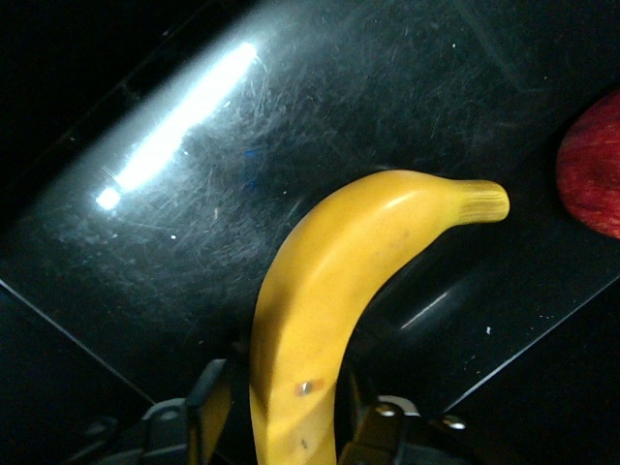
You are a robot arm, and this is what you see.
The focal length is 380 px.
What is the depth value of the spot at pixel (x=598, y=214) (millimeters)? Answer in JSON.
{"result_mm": 151}
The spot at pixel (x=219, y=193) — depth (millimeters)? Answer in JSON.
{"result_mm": 156}
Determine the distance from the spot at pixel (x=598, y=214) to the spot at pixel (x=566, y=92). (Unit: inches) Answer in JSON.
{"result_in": 2.2}
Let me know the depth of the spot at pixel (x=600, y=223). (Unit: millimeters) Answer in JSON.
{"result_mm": 153}
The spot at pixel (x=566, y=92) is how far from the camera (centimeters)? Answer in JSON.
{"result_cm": 16.5}
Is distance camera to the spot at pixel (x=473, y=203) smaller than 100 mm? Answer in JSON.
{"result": false}
